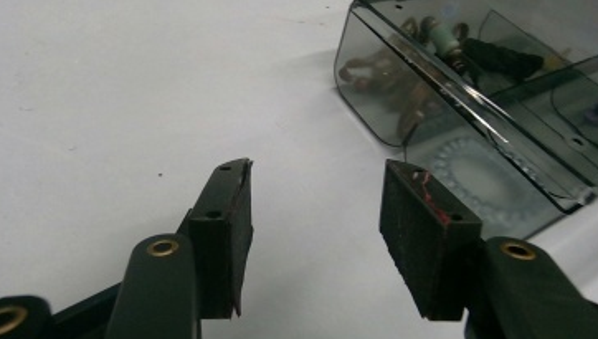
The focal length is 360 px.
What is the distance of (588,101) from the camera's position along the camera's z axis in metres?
0.23

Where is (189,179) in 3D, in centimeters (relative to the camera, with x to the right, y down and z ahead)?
(-4.7, 0.4, 15.0)

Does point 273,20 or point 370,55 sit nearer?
point 370,55

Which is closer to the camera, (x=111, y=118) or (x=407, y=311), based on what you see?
(x=407, y=311)

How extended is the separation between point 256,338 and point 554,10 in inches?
11.52

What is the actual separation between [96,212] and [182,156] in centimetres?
4.1

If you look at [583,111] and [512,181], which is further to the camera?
[583,111]

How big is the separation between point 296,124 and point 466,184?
0.08m

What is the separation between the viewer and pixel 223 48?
0.20m

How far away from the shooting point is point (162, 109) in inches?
6.69

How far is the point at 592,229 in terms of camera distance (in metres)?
0.18

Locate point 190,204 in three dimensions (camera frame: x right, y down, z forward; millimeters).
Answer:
(-44, 14, 144)

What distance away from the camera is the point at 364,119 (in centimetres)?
18.7

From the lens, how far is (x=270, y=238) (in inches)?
5.57

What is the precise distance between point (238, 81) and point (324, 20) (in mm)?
88

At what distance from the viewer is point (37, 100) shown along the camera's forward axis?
0.16 m

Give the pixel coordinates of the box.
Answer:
(496, 95)

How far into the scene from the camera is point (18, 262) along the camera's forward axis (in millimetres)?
119
